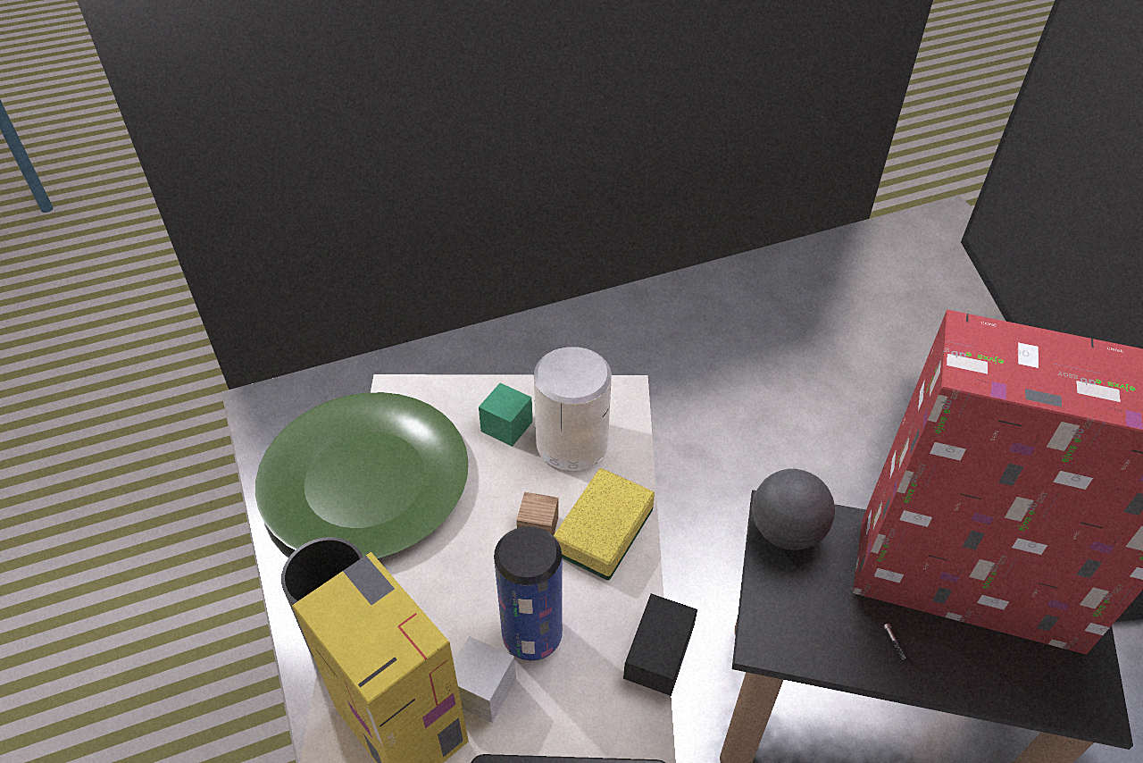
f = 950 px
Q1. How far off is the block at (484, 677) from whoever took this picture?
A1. about 770 mm

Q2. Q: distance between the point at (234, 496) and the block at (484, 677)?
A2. about 1122 mm

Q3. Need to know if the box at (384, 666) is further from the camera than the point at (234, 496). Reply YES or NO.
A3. NO

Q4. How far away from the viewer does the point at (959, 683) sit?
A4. about 617 mm

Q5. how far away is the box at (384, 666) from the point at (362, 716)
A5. about 63 mm

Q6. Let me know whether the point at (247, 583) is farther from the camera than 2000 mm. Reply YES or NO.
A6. NO

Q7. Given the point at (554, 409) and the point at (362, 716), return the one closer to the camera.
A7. the point at (362, 716)

